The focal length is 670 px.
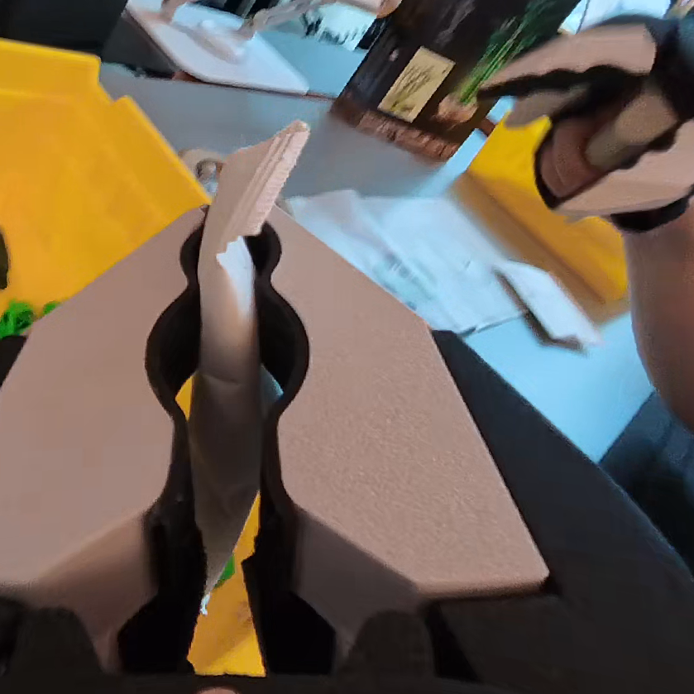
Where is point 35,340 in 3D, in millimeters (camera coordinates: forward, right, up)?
(89, -45, 1)

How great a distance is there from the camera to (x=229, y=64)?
719mm

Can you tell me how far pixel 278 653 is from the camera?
0.251 m

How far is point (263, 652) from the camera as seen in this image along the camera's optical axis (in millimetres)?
243

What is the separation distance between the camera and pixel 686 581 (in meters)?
0.074

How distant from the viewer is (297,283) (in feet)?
0.346

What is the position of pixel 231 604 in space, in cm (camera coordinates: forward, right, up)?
(27.4, -5.0, -9.9)

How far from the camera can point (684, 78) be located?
340mm

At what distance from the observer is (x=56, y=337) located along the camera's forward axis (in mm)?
90

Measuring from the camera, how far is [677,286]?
1.598 feet

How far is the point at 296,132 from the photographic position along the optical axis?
5.13 inches
